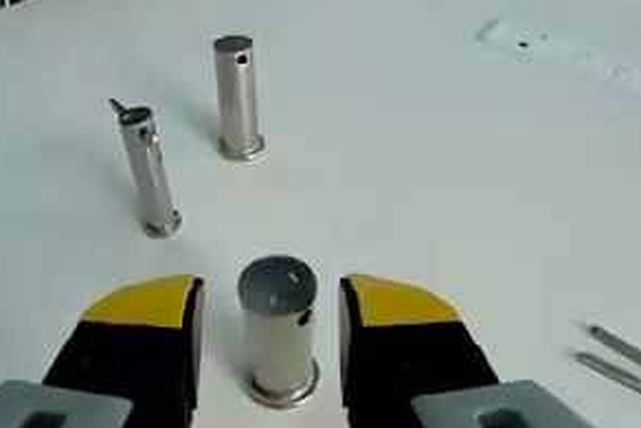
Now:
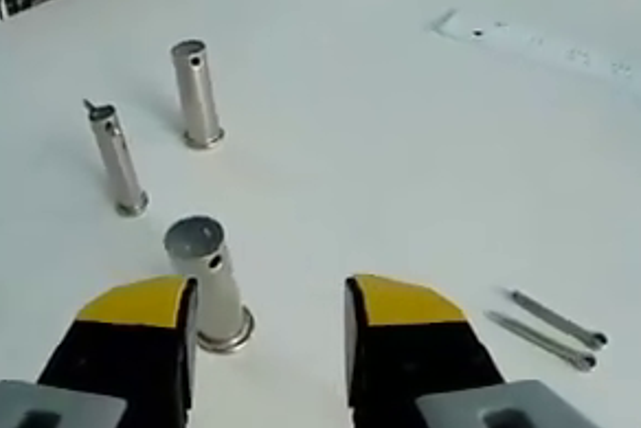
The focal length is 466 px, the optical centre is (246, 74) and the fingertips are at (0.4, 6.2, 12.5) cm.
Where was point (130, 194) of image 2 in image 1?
[161, 212]
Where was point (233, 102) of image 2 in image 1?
[268, 108]
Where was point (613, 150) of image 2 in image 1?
out of view
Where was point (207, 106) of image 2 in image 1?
[248, 111]
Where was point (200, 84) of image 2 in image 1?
[244, 85]
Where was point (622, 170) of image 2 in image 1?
out of view
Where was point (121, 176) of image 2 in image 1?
[152, 191]
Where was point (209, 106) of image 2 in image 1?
[251, 111]
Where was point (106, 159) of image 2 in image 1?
[136, 170]
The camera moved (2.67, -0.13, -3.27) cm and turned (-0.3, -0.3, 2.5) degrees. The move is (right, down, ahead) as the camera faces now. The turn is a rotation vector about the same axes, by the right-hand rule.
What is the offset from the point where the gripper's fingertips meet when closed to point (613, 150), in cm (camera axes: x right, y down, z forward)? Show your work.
Match in image 1: out of view, so can't triangulate
Depth by eye ≈ 22.6 cm
Right of the camera ≈ 23.4 cm
Down from the camera ≈ 4.9 cm
Offset = (right, down, depth) - fingertips = (23.4, 4.9, 22.6) - (0.4, 6.2, 12.5) = (23.0, -1.3, 10.1) cm
Between the fingers? no
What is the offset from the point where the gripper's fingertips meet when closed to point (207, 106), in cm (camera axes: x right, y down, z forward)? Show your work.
Match in image 1: (248, 111)
Lens distortion: small
Corrected for the turn = (248, 111) rotated by (0.3, 0.3, -2.5) degrees = (252, 108)
Disparity in x = 252 - 207 = 45 px
Pixels from centre = 252 - 246 = 6 px
Depth = (focal length * move right - pixels from centre * move ahead) / disparity = (466 * 2.67 - 6 * (-3.27)) / 45 = (1244.22 - (-19.62)) / 45 = 1263.84 / 45 = 28.1 cm
Right of the camera = (x - centre x) * depth / focal length = (207 - 246) * 28.1 / 466 = -2.4 cm
Down from the camera = (y - centre y) * depth / focal length = (106 - 74) * 28.1 / 466 = 1.9 cm
Offset = (right, down, depth) - fingertips = (-2.4, 1.9, 28.1) - (0.4, 6.2, 12.5) = (-2.8, -4.3, 15.6) cm
Between the fingers? no
